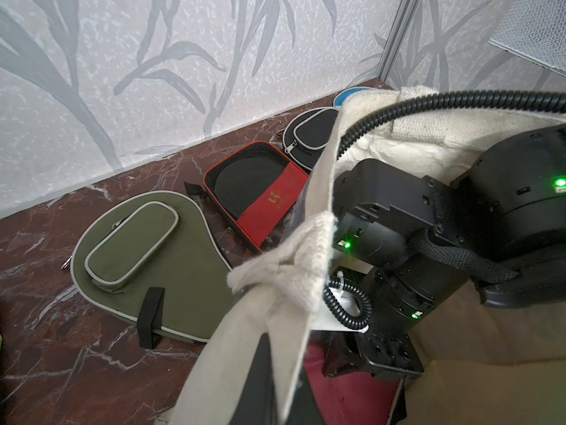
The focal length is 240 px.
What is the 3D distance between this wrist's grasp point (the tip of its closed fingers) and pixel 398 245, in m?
0.108

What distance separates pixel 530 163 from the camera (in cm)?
13.3

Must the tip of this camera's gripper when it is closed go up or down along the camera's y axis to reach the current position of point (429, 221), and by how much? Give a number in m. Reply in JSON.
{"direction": "up", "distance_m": 0.045}

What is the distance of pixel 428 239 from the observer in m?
0.148

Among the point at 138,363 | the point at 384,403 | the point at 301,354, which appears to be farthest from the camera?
the point at 138,363

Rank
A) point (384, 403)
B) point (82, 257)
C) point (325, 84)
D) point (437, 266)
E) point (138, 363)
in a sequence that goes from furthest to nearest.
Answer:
point (325, 84) → point (82, 257) → point (138, 363) → point (384, 403) → point (437, 266)

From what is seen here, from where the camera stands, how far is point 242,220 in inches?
15.64

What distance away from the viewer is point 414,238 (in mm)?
155

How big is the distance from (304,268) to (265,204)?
1.106 ft

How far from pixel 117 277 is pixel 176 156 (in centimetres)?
26.4

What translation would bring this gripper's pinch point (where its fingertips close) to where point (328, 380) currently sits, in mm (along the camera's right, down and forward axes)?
(56, 137, 191)

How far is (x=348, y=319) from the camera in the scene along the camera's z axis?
185 mm

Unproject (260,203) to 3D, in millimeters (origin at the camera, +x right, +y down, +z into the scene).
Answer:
(-41, -15, 418)

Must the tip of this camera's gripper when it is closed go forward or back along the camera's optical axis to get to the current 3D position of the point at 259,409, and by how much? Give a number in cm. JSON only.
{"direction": "back", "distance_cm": 3.5}

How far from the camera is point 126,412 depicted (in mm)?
277

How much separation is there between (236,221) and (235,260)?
6.1 centimetres

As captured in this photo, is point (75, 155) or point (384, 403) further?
point (75, 155)

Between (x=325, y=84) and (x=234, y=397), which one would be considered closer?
(x=234, y=397)

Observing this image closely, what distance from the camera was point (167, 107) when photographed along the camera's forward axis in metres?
0.477

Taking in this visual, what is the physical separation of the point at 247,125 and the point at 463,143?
493mm

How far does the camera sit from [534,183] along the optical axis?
127mm

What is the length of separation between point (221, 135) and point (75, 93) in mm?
276

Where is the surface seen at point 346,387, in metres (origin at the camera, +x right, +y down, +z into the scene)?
(0.076, 0.196, 0.287)

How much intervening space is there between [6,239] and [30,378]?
0.225m

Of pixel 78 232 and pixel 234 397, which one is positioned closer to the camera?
pixel 234 397

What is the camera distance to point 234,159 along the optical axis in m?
0.476

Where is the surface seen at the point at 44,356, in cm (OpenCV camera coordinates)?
(-30.7, 17.3, 29.9)
